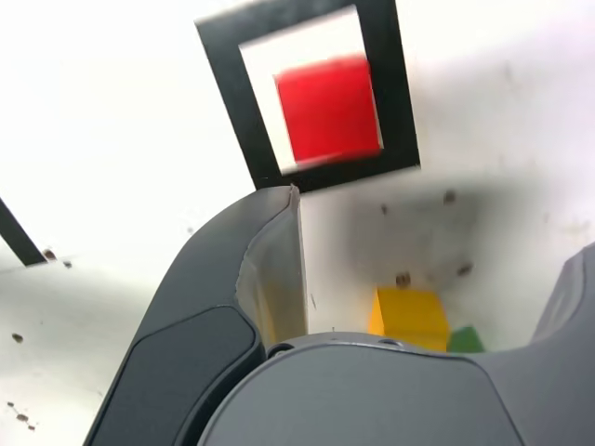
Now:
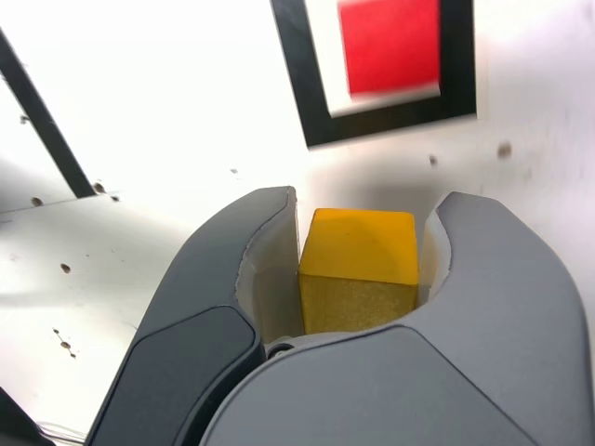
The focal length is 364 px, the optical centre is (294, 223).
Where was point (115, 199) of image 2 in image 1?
[68, 264]
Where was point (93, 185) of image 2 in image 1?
[42, 252]
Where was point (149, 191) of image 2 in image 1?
[104, 255]
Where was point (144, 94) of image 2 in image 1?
[91, 162]
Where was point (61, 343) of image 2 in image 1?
[17, 416]
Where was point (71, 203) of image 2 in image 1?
[18, 272]
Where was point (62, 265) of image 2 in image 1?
[14, 335]
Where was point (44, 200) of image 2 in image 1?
out of view
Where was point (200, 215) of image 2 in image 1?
[159, 275]
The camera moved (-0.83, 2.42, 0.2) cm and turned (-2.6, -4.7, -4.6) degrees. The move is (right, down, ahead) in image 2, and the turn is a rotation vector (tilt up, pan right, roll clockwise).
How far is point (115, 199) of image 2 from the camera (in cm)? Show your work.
Same point in image 1: (68, 264)
Lens distortion: small
Corrected for the turn = (68, 264) rotated by (2.6, 4.7, 4.6) degrees = (106, 230)
Parallax in y = 230 − 199 = 31 px
Pixels from centre = 230 − 223 = 7 px
Depth = (focal length × move down − pixels from centre × move ahead) / parallax = (364 × 2.42 − 7 × 0.2) / 31 = (880.88 − 1.4) / 31 = 879.48 / 31 = 28.4 cm
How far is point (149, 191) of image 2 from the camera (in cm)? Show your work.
Same point in image 1: (104, 255)
Lens distortion: small
Corrected for the turn = (104, 255) rotated by (2.6, 4.7, 4.6) degrees = (140, 224)
Parallax in y = 224 − 191 = 33 px
Pixels from centre = 224 − 223 = 1 px
Depth = (focal length × move down − pixels from centre × move ahead) / parallax = (364 × 2.42 − 1 × 0.2) / 33 = (880.88 − 0.2) / 33 = 880.68 / 33 = 26.7 cm
